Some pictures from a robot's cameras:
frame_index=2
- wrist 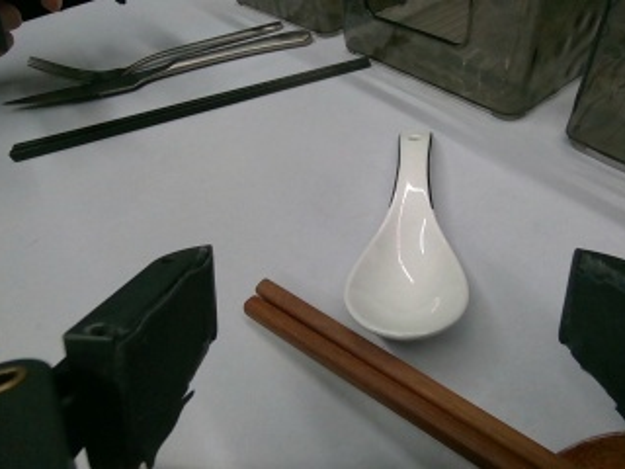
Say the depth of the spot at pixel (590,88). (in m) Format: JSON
{"estimate_m": 0.18}
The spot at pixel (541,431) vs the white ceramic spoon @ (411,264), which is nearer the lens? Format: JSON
{"estimate": "spot at pixel (541,431)"}
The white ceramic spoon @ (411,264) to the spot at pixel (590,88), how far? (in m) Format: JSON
{"estimate_m": 0.11}
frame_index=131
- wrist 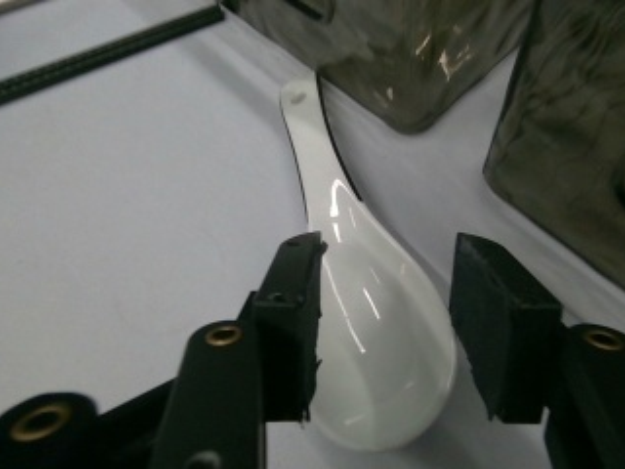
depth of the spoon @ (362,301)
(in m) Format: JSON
{"estimate_m": 0.10}
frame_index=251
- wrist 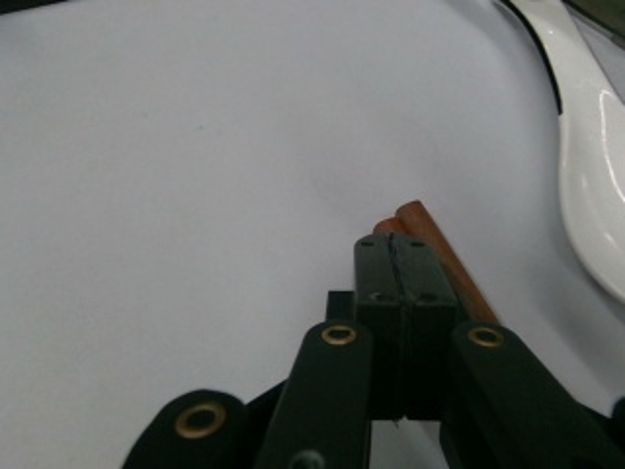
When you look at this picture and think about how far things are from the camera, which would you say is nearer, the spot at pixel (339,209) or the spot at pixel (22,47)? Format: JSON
{"estimate": "spot at pixel (339,209)"}
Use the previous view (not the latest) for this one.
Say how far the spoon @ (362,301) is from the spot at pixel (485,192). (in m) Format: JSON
{"estimate_m": 0.07}
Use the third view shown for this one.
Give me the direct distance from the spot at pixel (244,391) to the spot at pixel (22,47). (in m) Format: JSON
{"estimate_m": 0.17}
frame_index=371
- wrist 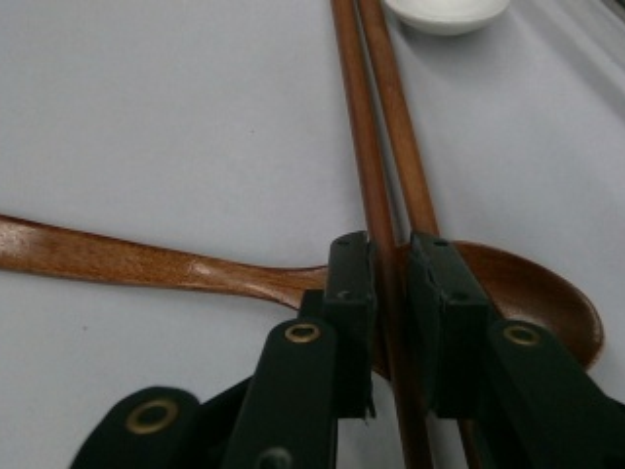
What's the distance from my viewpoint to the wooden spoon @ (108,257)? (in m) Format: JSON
{"estimate_m": 0.12}
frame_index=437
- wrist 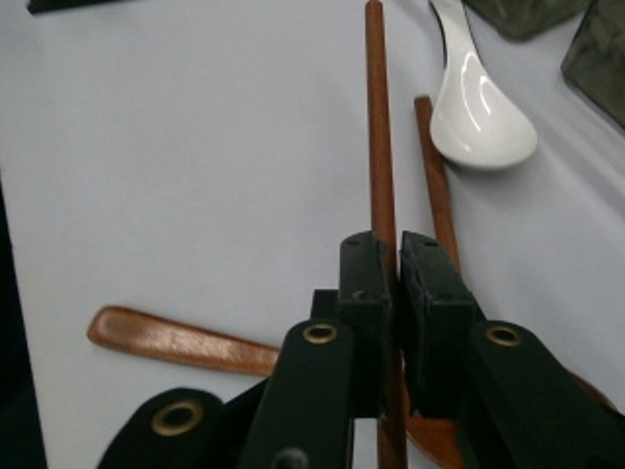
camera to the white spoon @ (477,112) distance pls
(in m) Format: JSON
{"estimate_m": 0.18}
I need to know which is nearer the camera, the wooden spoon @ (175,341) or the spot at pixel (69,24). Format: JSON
{"estimate": "wooden spoon @ (175,341)"}
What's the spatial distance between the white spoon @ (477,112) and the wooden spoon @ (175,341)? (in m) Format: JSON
{"estimate_m": 0.16}
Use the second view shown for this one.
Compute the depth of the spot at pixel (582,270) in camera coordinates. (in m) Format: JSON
{"estimate_m": 0.12}
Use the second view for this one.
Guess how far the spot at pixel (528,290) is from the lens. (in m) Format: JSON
{"estimate_m": 0.07}
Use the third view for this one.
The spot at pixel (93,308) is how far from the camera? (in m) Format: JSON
{"estimate_m": 0.12}
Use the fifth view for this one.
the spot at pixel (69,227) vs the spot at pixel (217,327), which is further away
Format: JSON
{"estimate": "spot at pixel (69,227)"}
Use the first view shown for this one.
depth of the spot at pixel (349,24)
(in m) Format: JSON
{"estimate_m": 0.29}
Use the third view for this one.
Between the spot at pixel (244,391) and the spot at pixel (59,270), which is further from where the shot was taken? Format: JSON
{"estimate": "spot at pixel (59,270)"}
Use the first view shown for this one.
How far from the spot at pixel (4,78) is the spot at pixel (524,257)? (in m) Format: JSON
{"estimate_m": 0.43}
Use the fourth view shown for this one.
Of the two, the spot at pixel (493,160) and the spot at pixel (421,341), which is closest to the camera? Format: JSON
{"estimate": "spot at pixel (421,341)"}
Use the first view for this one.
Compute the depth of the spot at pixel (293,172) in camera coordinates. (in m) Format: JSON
{"estimate_m": 0.22}
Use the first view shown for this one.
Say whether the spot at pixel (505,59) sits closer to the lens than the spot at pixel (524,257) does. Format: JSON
{"estimate": false}
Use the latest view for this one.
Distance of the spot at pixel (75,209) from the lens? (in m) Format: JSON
{"estimate_m": 0.21}
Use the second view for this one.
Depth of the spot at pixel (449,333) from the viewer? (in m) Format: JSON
{"estimate_m": 0.09}
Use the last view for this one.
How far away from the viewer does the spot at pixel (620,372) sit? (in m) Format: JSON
{"estimate_m": 0.13}
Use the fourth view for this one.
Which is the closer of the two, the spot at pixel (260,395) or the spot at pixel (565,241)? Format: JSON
{"estimate": "spot at pixel (260,395)"}
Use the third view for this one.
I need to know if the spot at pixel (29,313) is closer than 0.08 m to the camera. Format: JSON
{"estimate": false}
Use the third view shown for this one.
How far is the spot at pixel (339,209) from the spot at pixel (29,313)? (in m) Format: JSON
{"estimate_m": 0.09}
